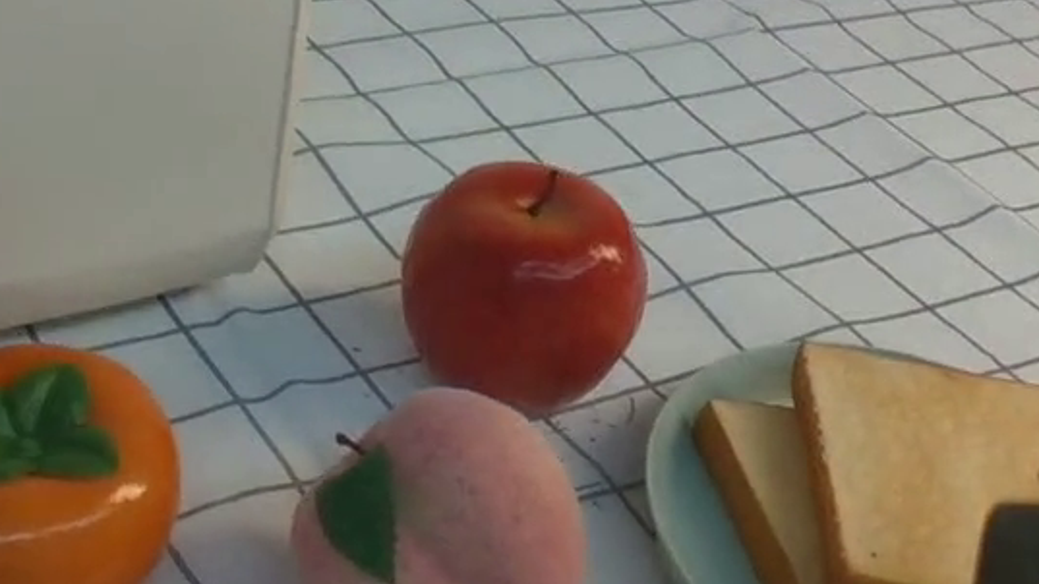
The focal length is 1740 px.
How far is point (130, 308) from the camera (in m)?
0.60
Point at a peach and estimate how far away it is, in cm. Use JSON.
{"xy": [434, 523], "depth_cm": 44.6}
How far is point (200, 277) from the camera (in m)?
0.59
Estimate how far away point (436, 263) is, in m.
0.56
